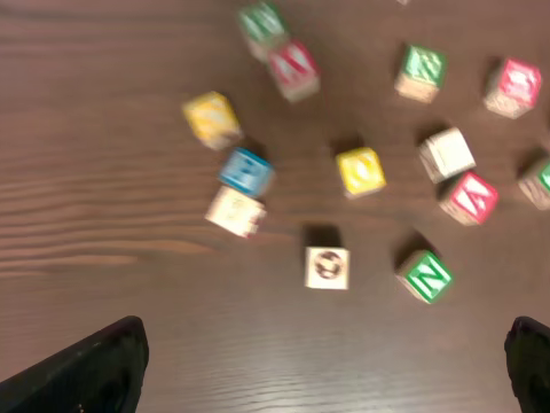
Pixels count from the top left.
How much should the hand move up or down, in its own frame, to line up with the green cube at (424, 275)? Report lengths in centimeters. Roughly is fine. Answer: Down by 10 cm.
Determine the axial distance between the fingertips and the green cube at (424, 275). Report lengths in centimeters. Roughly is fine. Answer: 16 cm.
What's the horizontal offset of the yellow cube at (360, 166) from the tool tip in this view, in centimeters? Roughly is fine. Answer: Right by 3 cm.
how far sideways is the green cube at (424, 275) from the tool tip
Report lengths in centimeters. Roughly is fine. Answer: Right by 8 cm.
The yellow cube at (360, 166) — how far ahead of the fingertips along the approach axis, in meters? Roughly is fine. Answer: 0.21 m.
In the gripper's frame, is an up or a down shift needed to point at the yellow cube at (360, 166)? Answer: Down.
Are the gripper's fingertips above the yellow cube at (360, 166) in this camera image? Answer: No.
